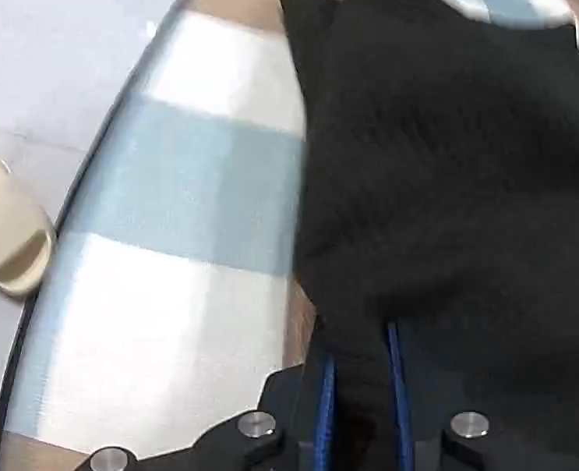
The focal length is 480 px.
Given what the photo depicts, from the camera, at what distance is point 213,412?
0.501 ft

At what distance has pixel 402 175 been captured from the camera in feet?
0.580

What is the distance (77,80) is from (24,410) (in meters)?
0.958

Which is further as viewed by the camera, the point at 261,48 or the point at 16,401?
the point at 261,48

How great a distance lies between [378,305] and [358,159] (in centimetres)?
5.8

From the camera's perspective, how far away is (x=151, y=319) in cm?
16.4

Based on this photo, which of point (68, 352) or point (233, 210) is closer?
point (68, 352)

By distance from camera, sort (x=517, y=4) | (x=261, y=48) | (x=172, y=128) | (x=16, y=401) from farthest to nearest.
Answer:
(x=517, y=4) > (x=261, y=48) > (x=172, y=128) > (x=16, y=401)

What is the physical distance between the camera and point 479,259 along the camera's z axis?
170mm

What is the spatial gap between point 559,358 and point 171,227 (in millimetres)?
158

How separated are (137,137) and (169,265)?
2.52 inches

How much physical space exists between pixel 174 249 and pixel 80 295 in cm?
4.0

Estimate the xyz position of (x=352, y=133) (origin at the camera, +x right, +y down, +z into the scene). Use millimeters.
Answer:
(24, -39, 182)

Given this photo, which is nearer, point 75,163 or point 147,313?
point 147,313

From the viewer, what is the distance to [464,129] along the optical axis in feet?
0.636

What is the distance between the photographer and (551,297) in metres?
0.172

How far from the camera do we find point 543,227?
18.9cm

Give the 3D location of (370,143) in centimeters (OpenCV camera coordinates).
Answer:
(3.1, -3.5, 18.1)

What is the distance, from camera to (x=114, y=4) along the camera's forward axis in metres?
1.096

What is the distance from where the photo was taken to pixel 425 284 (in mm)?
157

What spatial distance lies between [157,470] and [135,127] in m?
0.164

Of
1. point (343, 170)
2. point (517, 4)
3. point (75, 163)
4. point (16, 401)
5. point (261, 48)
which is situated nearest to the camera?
point (16, 401)

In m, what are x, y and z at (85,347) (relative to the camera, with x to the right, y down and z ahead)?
(-0.070, 0.038, 0.152)
